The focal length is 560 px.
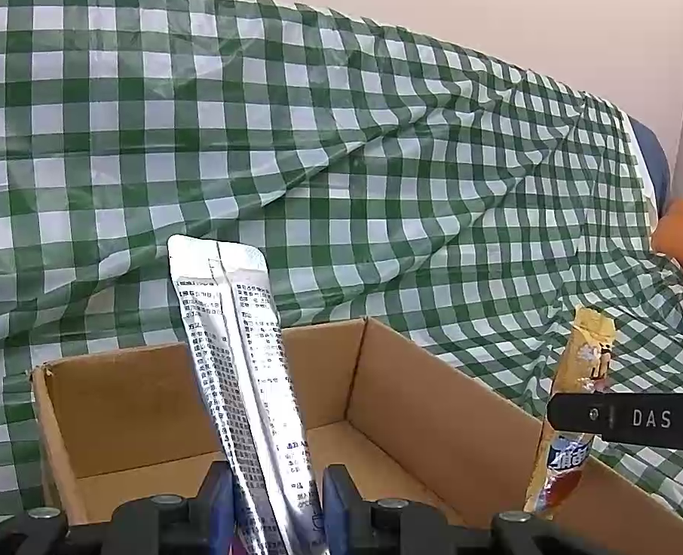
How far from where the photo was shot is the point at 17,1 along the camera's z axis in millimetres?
477

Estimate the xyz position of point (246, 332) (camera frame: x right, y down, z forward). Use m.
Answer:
(-0.025, 0.014, 0.144)

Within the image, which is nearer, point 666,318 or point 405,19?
point 405,19

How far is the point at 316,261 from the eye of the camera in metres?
0.701

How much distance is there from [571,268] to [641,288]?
0.222 meters

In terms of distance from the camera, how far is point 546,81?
40.42 inches

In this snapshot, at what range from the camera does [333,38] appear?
2.342ft

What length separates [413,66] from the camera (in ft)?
2.611

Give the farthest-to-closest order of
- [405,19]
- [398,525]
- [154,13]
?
[405,19] → [154,13] → [398,525]

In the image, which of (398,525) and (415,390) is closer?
(398,525)

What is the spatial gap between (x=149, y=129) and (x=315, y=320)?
29.9 centimetres

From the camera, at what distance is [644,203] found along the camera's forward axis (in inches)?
47.61

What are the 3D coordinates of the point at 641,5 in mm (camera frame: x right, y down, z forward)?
(937, -855, 1402)

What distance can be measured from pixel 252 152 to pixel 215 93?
0.272ft

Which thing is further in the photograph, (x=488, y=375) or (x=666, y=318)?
(x=666, y=318)

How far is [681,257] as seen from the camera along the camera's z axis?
1.148m

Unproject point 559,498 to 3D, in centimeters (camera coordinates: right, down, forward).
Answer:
(11.9, 11.3, 26.6)

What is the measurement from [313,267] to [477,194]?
1.070ft

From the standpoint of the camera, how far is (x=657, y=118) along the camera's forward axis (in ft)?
5.305

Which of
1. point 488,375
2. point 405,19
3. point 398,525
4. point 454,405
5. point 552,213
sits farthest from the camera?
point 552,213

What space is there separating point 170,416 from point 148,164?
0.301 meters

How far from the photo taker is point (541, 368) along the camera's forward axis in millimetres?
739

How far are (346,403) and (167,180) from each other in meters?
0.307
